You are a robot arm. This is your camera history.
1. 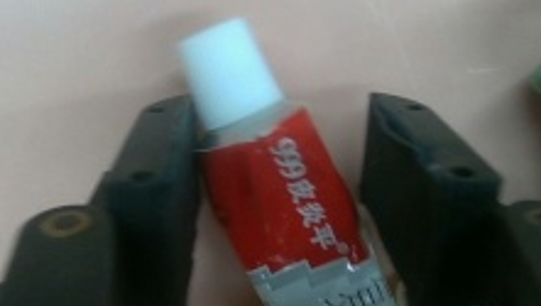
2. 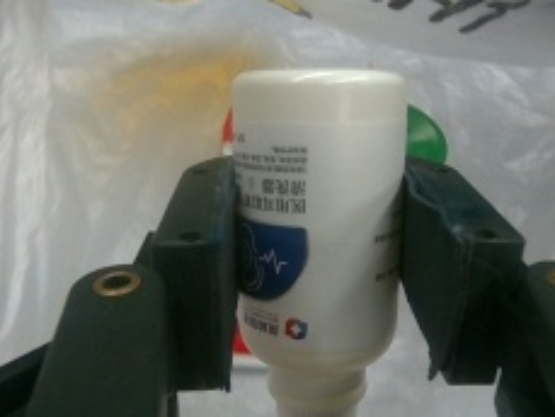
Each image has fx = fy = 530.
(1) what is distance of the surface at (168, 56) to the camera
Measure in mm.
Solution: It's about 274 mm away.
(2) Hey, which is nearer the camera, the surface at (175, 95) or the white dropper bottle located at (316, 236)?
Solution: The white dropper bottle located at (316, 236), I think.
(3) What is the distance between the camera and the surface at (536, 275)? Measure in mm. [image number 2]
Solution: About 65 mm from the camera.
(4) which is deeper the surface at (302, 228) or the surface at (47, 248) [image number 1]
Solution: Farther: the surface at (302, 228)
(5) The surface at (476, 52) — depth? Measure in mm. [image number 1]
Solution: The depth is 108 mm.
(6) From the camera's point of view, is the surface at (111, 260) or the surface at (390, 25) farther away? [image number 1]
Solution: The surface at (390, 25) is more distant.
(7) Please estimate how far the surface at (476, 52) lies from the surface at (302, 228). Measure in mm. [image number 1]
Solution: Estimated: 52 mm.
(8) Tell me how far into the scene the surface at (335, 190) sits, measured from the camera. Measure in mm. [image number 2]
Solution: It's 86 mm away.
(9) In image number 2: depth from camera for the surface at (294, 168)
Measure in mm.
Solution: Its depth is about 87 mm.
